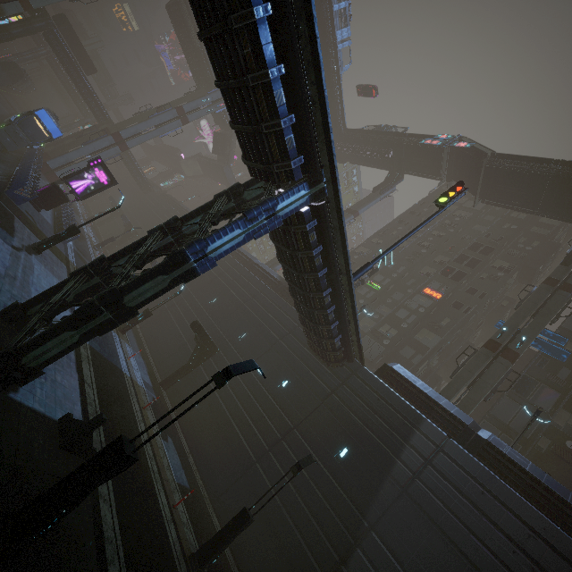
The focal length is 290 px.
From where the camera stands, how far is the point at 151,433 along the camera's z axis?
14.4 meters

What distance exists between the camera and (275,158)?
10094 millimetres

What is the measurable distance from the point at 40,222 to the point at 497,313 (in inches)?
1849

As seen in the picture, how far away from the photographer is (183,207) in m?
48.9

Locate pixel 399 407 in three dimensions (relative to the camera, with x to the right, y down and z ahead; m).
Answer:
(6.58, 7.10, 16.64)

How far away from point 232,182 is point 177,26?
83.0 feet

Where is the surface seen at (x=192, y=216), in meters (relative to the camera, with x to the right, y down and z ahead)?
(-3.78, -2.80, 11.58)

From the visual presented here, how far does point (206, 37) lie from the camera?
28.9ft

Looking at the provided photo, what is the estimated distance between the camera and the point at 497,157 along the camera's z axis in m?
30.2

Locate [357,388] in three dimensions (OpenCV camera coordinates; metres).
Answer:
(4.55, 6.47, 18.09)

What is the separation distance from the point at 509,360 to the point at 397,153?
32748 mm

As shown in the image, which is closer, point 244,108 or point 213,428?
point 244,108

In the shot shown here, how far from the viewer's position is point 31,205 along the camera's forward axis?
2145 centimetres

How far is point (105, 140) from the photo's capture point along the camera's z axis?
35.8 metres

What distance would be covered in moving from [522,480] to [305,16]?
20734 mm

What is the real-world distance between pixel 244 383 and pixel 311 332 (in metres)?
6.83

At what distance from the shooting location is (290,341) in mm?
22062

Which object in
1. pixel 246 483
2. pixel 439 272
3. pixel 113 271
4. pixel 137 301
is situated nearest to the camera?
pixel 137 301

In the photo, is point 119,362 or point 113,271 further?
point 119,362

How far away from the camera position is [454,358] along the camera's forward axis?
3259cm

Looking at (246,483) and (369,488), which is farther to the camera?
(246,483)

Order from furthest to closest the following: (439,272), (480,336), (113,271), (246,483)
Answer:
(480,336)
(439,272)
(246,483)
(113,271)

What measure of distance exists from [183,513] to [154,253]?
1109cm
